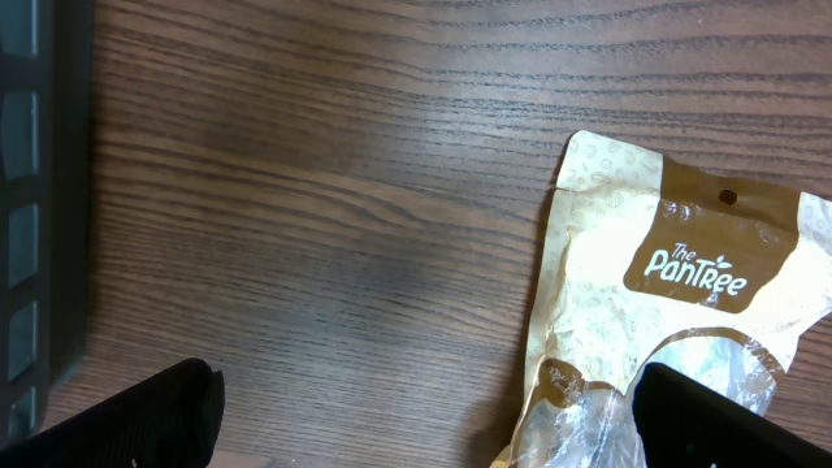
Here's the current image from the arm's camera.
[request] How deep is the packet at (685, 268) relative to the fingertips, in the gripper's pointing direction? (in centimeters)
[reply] 9.6 centimeters
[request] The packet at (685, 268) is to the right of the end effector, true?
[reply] yes
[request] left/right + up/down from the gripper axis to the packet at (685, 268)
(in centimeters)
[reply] right: 12.4 centimeters, down: 2.6 centimeters
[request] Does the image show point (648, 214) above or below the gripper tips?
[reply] above
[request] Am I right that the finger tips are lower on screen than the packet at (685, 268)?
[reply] yes
